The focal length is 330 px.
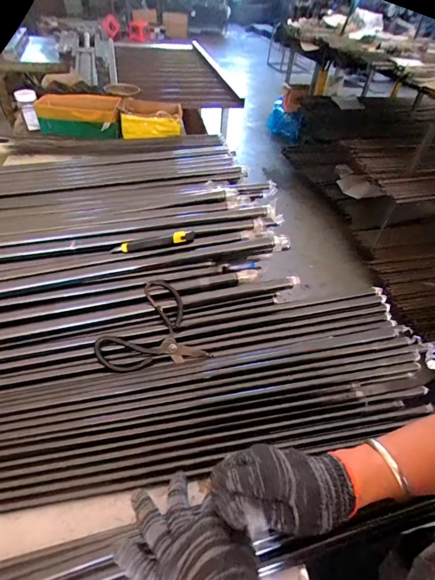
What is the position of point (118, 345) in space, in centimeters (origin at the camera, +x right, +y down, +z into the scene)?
(-16.1, 9.1, 54.3)

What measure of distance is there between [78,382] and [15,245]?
286mm

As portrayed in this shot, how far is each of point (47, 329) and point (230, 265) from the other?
14.36 inches

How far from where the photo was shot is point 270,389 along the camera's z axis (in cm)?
51.9

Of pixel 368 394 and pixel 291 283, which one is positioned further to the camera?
pixel 291 283

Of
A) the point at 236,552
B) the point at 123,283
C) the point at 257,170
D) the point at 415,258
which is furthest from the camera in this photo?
the point at 257,170

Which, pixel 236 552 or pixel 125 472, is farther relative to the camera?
pixel 125 472

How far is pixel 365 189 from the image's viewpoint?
7.030 feet

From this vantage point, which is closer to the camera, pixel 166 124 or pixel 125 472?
pixel 125 472

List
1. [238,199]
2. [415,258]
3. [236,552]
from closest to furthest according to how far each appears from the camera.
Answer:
[236,552] → [238,199] → [415,258]

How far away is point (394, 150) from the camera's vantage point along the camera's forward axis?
2.119m

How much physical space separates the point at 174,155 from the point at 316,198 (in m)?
1.784

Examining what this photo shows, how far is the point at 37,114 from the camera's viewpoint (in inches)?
43.87

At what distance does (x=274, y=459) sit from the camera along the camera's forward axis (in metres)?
0.312

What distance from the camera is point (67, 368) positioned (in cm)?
52.0

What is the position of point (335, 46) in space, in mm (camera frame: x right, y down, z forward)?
(705, -1450, 1988)

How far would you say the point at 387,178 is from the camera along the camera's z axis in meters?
1.810

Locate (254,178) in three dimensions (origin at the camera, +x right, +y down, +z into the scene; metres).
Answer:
(0.313, -0.936, 2.814)

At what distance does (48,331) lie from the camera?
550 millimetres

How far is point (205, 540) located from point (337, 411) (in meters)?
0.283

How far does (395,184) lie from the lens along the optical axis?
71.20 inches

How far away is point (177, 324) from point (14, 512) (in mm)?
323

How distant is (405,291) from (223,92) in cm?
135.4
